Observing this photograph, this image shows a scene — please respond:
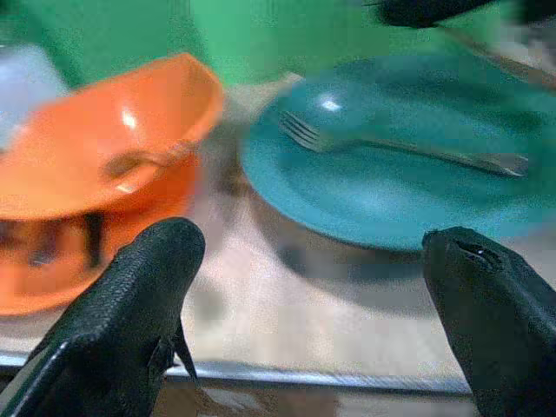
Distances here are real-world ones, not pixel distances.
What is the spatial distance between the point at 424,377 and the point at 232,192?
0.552 ft

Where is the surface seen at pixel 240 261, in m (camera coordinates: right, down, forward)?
(-0.025, 0.032, 0.217)

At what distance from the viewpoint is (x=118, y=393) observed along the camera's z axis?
6.1 centimetres

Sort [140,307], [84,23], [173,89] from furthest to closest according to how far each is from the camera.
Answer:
[84,23] → [173,89] → [140,307]

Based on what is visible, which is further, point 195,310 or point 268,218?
point 268,218

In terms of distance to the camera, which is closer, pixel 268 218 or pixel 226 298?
pixel 226 298

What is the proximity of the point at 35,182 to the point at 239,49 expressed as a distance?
0.750ft

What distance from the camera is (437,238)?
0.303ft

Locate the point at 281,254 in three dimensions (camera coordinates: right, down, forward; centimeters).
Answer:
(0.0, 2.8, 21.4)

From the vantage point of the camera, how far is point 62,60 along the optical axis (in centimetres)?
38.6

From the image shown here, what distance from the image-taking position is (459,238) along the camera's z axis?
0.281 feet

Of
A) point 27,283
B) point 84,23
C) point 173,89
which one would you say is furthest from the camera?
point 84,23

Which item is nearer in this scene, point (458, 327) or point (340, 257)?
point (458, 327)

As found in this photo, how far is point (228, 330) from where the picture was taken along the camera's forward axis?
0.613ft

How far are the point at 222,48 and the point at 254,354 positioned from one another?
1.019ft

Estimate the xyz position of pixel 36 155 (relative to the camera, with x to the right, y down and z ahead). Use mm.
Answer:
(-187, -40, 270)

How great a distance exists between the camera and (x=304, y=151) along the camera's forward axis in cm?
26.4

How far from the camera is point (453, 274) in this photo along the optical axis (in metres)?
0.08

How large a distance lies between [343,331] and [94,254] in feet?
0.54

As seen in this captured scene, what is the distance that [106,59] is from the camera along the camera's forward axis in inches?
15.10

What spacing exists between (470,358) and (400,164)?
18.2cm

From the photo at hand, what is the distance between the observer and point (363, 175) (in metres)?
0.24

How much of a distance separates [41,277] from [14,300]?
19 mm
